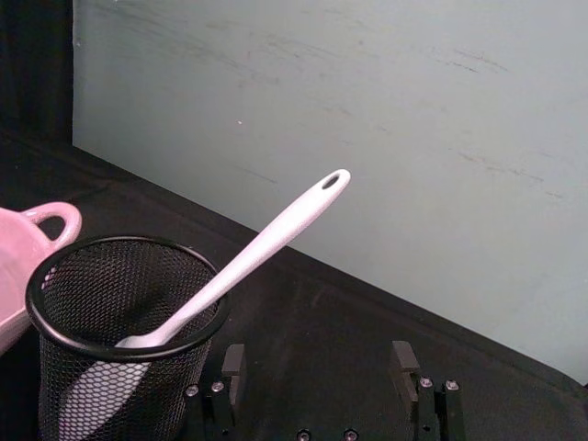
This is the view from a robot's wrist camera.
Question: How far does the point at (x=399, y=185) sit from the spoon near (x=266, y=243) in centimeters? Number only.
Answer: 56.7

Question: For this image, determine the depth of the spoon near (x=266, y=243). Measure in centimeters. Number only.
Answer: 17.2

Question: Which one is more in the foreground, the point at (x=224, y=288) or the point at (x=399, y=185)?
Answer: point at (x=224, y=288)

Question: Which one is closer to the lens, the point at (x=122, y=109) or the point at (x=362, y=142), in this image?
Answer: point at (x=362, y=142)

